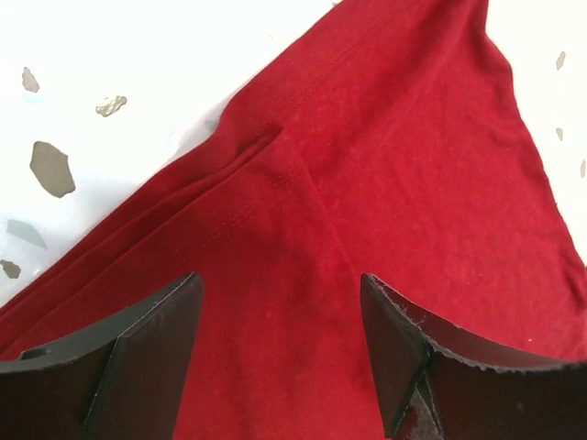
From the viewpoint of this photo, the spot at (526, 63) is 27.2 cm away.
The distance from the camera to the spot at (46, 26) is 12.7 cm.
In camera coordinates, the spot at (475, 319) has a depth of 29.1 cm.
Measured from the camera, the spot at (535, 214) sits behind the spot at (11, 238) by 17.9 cm.
The 3D distance between the spot at (386, 381) and the spot at (131, 119) comes to 13.6 cm.
The depth of the spot at (131, 119) is 14.5 cm.
The depth of the spot at (386, 381) is 10.8 cm.
